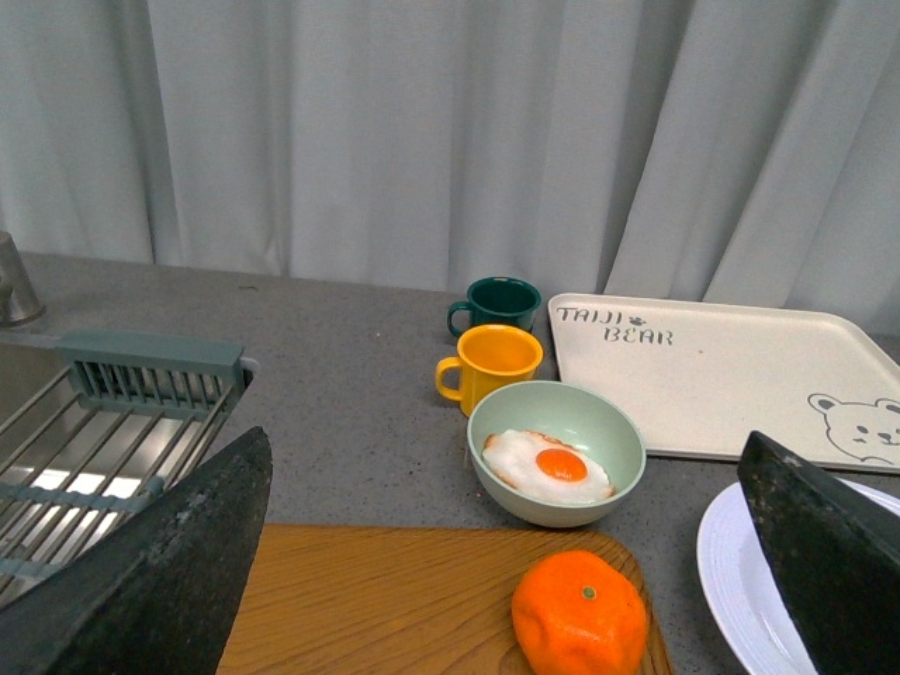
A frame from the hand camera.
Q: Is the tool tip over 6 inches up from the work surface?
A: yes
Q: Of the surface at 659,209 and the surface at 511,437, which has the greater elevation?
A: the surface at 659,209
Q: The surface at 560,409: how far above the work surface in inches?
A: around 1.6 inches
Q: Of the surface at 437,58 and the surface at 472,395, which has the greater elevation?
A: the surface at 437,58
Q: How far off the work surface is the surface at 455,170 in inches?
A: around 6.3 inches
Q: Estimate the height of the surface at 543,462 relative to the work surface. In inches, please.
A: around 1.1 inches
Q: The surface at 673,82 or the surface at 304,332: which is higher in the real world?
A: the surface at 673,82
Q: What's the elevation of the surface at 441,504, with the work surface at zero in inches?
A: around 0.0 inches
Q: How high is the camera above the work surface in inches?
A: around 13.5 inches
